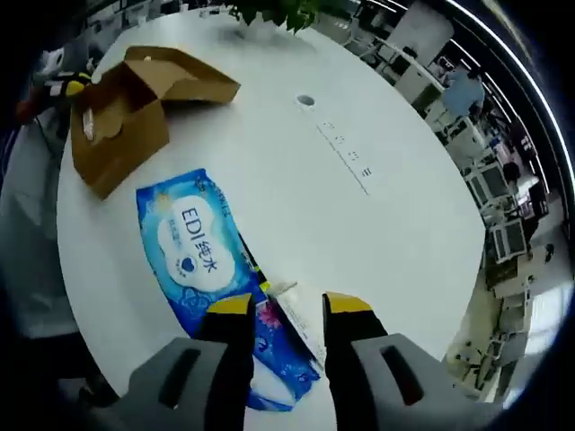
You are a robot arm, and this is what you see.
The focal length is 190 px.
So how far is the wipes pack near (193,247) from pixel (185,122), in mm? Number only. 238
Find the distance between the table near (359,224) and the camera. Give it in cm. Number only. 30
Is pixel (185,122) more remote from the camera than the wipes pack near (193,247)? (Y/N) Y.
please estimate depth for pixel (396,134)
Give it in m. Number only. 0.44
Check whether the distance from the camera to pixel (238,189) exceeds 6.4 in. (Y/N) Y.
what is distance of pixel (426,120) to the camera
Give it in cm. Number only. 177
